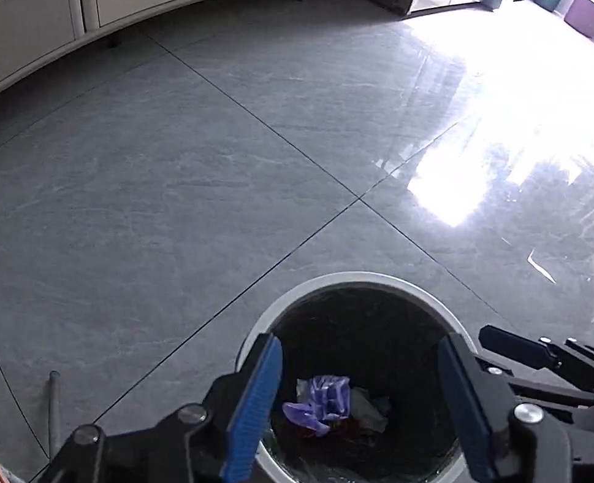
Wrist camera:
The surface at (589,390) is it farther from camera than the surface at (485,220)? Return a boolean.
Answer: false
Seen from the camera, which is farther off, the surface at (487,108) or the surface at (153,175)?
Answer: surface at (487,108)
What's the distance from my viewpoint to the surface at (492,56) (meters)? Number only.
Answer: 1.363
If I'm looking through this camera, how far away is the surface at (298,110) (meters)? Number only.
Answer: 0.946
